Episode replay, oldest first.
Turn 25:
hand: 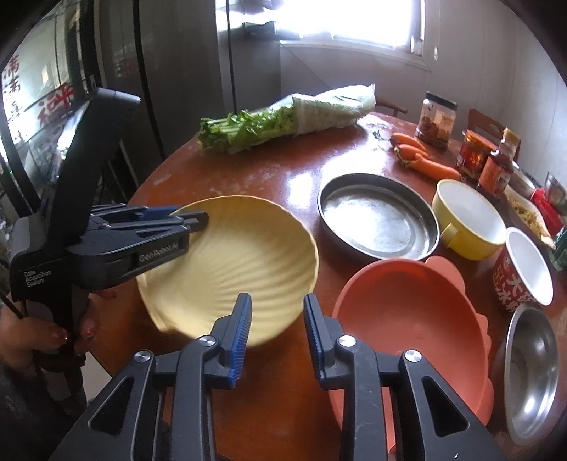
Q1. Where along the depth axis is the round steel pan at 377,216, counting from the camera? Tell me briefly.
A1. Looks like 233 millimetres.

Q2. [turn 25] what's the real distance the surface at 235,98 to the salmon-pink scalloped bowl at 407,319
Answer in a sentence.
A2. My estimate is 978 millimetres.

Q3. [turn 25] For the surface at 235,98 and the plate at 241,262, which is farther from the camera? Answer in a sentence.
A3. I think the surface at 235,98.

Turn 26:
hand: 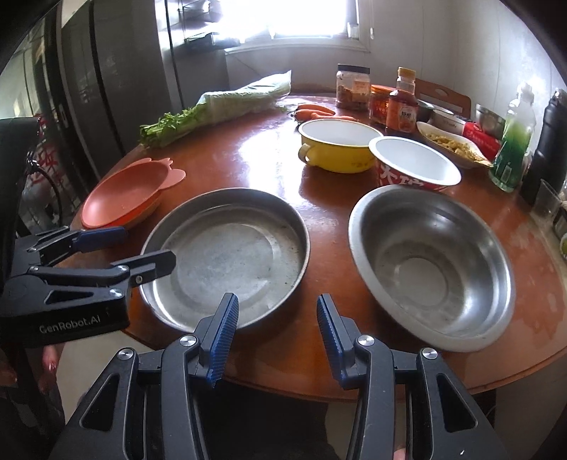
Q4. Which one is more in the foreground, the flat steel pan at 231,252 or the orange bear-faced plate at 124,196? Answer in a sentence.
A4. The closer one is the flat steel pan.

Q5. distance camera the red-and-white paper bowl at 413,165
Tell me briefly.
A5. Approximately 229 millimetres.

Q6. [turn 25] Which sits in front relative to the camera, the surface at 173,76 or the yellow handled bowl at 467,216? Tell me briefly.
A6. Going with the yellow handled bowl at 467,216.

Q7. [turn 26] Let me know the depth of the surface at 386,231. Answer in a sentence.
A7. Its depth is about 169 millimetres.

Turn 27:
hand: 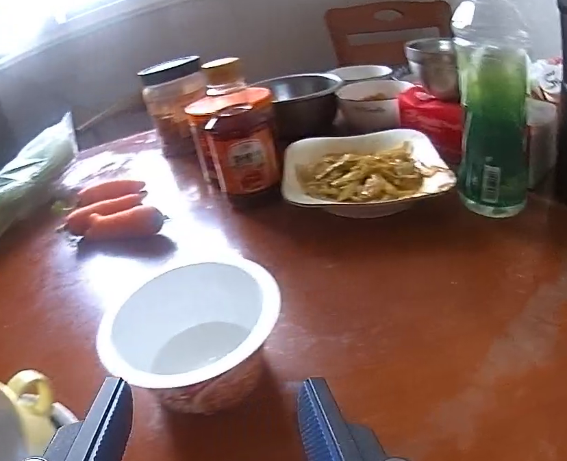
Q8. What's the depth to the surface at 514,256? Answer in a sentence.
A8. The surface at 514,256 sits about 313 millimetres away.

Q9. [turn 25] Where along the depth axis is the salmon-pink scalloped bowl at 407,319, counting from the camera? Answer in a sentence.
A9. I'd say 145 millimetres.

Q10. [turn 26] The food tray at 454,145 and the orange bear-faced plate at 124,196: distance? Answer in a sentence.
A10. It comes to 582 millimetres.

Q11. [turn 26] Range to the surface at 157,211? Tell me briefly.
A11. Close to 234 millimetres.

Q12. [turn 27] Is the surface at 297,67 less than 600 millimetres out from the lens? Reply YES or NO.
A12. NO

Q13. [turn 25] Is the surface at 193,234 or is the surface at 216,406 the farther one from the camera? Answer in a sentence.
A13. The surface at 193,234 sits farther back.

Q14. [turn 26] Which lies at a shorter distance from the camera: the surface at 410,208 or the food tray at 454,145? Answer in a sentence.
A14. That's the surface at 410,208.

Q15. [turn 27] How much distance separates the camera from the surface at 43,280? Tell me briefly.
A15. 394 millimetres, roughly.

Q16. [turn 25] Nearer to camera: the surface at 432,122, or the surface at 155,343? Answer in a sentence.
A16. The nearer one is the surface at 155,343.

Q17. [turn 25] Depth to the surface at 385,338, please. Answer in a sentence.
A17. The camera is 139 millimetres from the surface at 385,338.

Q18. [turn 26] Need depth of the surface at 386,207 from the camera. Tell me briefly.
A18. Depth: 163 millimetres.

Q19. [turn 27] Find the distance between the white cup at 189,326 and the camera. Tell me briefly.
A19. Around 290 millimetres.

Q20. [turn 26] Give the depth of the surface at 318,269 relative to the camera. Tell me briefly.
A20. Somewhere near 168 millimetres.

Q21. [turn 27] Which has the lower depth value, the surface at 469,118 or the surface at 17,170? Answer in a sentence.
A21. The nearer one is the surface at 469,118.

